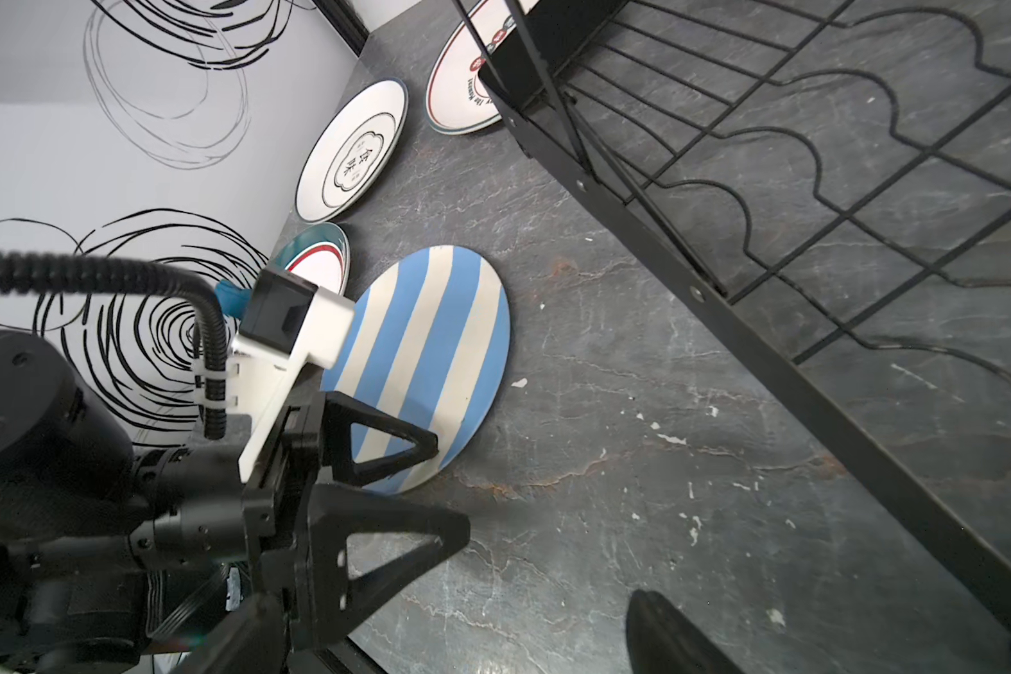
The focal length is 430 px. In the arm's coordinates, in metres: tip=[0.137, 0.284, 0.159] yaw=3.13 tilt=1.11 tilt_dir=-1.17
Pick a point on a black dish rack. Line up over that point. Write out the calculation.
Black dish rack: pixel (630, 77)
Going straight down, the gripper lands at: (653, 614)
Gap right in the image ≈ 0.056 m, after correcting for the viewing angle (in raw pixels, the point is left of the landing spot)
Gap up in the image ≈ 0.331 m
Image right, in the arm's axes = (cos(yaw), sin(yaw)) = (cos(3.13), sin(3.13)) = (-1.000, 0.012)
Image up, in the arm's axes = (-sin(yaw), cos(yaw)) = (-0.012, -1.000)
Move = gap right * image right + gap up * image up = 0.056 * (-1.000, 0.012) + 0.331 * (-0.012, -1.000) = (-0.060, -0.330) m
Target = tip + move = (0.137, 0.284) + (-0.060, -0.330) = (0.077, -0.046) m
Length of the move = sqrt((-0.060)^2 + (-0.330)^2) = 0.335 m
Lined up already (within 0.02 m)? 0.335 >= 0.02, so no
